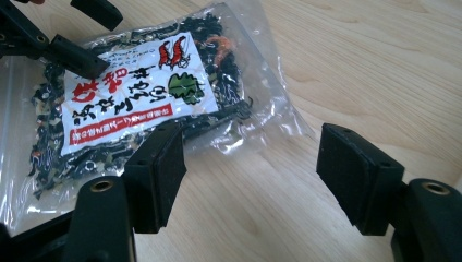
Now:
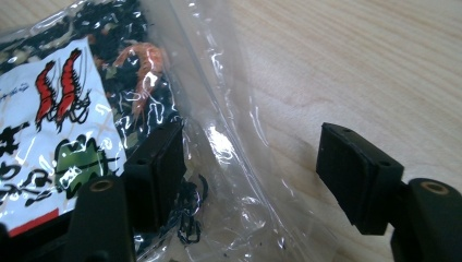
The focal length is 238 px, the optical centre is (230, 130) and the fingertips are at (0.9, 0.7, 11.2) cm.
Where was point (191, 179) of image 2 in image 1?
[244, 98]
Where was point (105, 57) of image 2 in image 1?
[199, 40]
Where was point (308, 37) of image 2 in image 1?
[309, 51]
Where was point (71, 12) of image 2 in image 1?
[178, 21]
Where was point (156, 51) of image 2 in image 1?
[227, 40]
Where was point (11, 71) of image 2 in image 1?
[144, 43]
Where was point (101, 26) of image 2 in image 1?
[196, 28]
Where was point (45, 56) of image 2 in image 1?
[163, 38]
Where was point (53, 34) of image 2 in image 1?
[167, 30]
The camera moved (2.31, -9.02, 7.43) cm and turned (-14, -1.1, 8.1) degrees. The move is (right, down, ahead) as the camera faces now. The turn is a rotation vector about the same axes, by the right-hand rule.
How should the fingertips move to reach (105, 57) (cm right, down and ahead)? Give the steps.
Same point in image 1: (199, 40)
Lens distortion: small
Without the rotation = (199, 40) rotated by (14, 1.1, -8.1) degrees = (181, -28)
Disparity in y = -28 − 57 = -85 px
Pixels from centre = -28 − 130 = -158 px
Depth = (focal length × move down − pixels from centre × move ahead) / disparity = (238 × (-9.02) − (-158) × 7.43) / (-85) = (-2146.76 − (-1173.94)) / (-85) = -972.82 / (-85) = 11.4 cm
Right of the camera = (x − centre x) × depth / focal length = (105 − 230) × 11.4 / 238 = -6.0 cm
Down from the camera = (y − centre y) × depth / focal length = (57 − 130) × 11.4 / 238 = -3.5 cm
Offset = (right, down, depth) − fingertips = (-6.0, -3.5, 11.4) − (0.9, 0.7, 11.2) = (-6.9, -4.2, 0.2) cm
Between the fingers? no
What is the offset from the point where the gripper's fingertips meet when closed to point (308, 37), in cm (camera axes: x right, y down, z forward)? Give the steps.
Same point in image 1: (309, 51)
Lens distortion: small
Without the rotation = (309, 51) rotated by (14, 1.1, -8.1) degrees = (307, -34)
Disparity in y = -34 − 37 = -71 px
Pixels from centre = -34 − 130 = -164 px
Depth = (focal length × move down − pixels from centre × move ahead) / disparity = (238 × (-9.02) − (-164) × 7.43) / (-71) = (-2146.76 − (-1218.52)) / (-71) = -928.24 / (-71) = 13.1 cm
Right of the camera = (x − centre x) × depth / focal length = (308 − 230) × 13.1 / 238 = 4.3 cm
Down from the camera = (y − centre y) × depth / focal length = (37 − 130) × 13.1 / 238 = -5.1 cm
Offset = (right, down, depth) − fingertips = (4.3, -5.1, 13.1) − (0.9, 0.7, 11.2) = (3.4, -5.8, 1.9) cm
Between the fingers? no
